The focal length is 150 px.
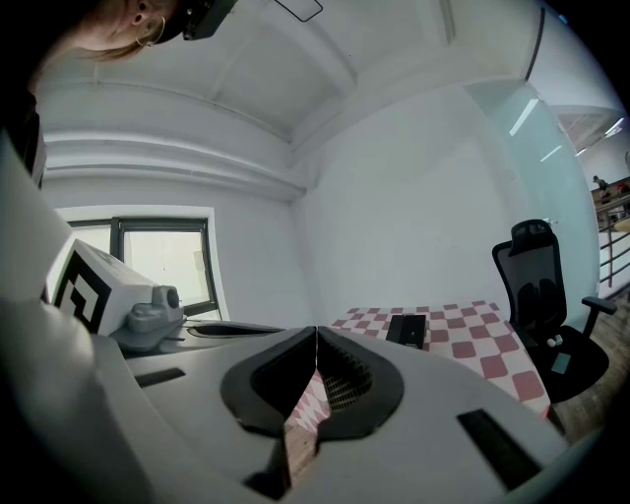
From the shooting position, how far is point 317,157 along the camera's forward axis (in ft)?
5.545

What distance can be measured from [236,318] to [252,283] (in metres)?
0.365

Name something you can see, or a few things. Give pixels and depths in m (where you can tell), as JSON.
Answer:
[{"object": "window", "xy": [167, 261]}, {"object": "telephone", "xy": [407, 329], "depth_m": 0.404}, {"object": "black office chair", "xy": [546, 295]}]

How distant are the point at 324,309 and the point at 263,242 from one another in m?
1.076

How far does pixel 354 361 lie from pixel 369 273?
1.437 m

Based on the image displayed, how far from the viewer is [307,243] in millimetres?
1863

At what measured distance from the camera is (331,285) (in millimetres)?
1685

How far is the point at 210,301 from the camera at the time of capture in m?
1.259

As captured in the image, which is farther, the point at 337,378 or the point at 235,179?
the point at 235,179

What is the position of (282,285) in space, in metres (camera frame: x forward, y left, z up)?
(1.643, 0.408, -0.385)

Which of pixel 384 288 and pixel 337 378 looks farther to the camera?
pixel 384 288

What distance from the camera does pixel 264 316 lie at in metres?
1.391

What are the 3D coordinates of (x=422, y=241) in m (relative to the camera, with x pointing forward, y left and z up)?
(1.102, -0.882, 0.089)

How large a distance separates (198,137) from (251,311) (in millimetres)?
1882

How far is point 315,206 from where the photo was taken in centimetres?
174.7

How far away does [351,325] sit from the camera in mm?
704

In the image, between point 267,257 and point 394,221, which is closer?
point 394,221

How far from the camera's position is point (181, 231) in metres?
1.168
